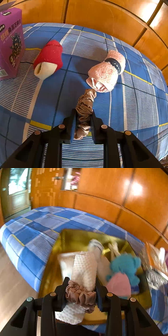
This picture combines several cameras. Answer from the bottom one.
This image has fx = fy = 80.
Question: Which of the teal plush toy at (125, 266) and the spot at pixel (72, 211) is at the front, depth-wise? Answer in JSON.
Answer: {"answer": "teal plush toy at (125, 266)"}

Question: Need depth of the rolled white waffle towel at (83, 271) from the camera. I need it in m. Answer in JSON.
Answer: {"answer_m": 0.109}

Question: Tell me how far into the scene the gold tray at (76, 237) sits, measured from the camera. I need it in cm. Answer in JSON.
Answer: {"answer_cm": 30.2}

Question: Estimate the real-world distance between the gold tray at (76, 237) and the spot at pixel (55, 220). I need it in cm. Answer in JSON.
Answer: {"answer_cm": 23.5}

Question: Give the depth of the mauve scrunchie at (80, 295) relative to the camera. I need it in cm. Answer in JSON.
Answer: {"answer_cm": 8.0}

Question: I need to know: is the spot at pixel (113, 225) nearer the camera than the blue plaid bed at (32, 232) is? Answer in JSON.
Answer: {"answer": false}

